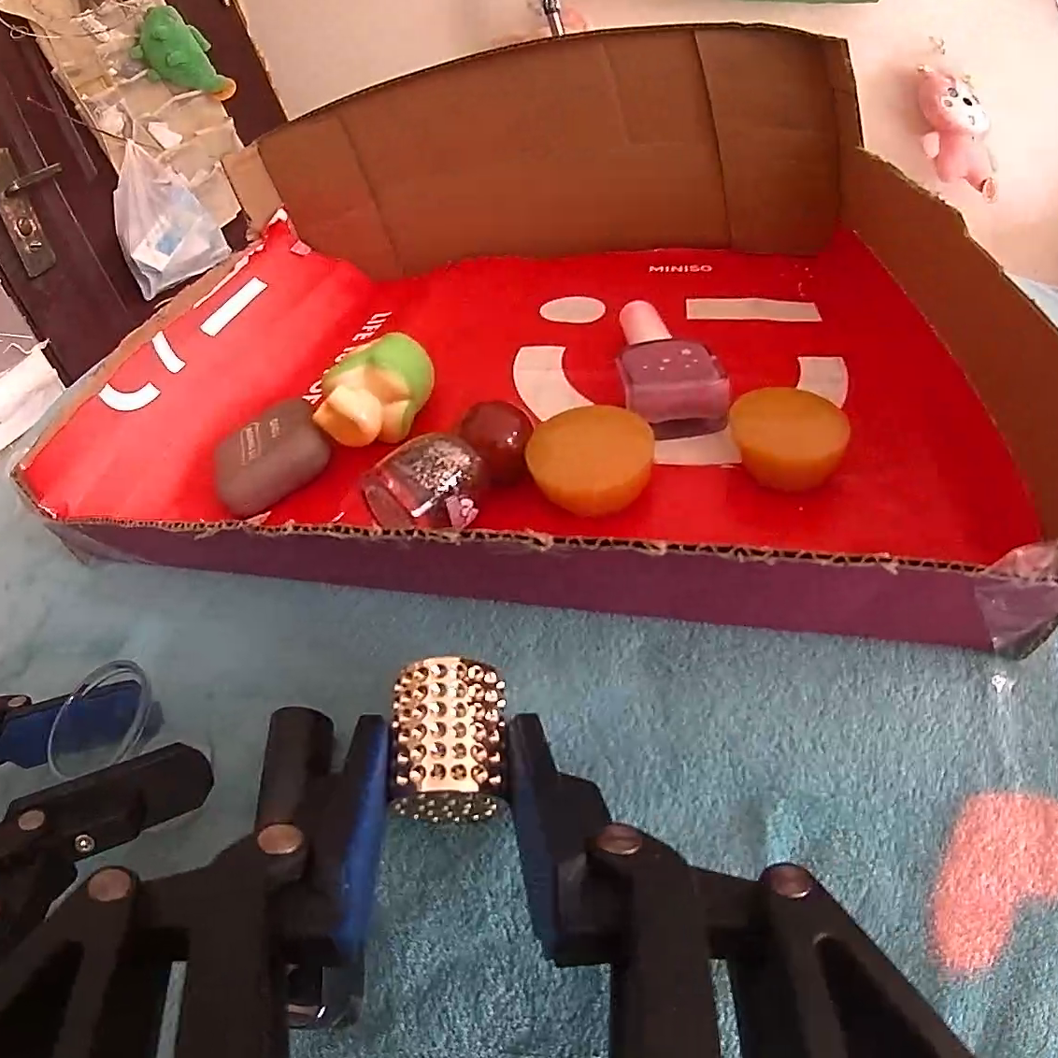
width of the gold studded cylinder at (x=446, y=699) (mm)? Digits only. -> 22
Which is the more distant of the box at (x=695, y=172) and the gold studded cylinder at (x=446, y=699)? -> box
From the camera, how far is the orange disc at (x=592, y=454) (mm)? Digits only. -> 153
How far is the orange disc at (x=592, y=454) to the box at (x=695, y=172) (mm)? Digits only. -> 218
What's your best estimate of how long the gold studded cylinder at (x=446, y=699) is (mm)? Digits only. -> 36
